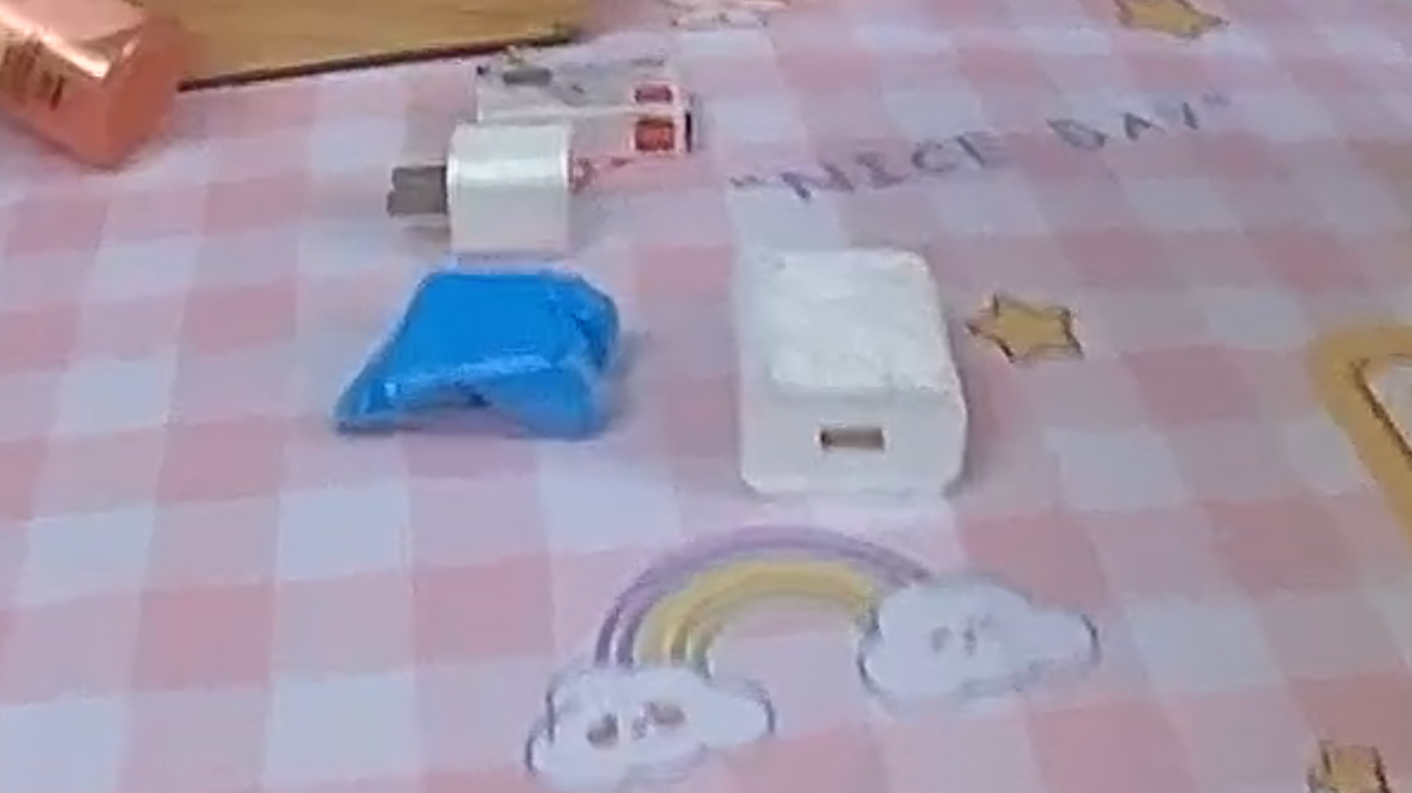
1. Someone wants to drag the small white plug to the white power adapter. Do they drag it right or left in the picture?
right
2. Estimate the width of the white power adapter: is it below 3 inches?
yes
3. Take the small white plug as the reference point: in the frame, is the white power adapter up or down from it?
down
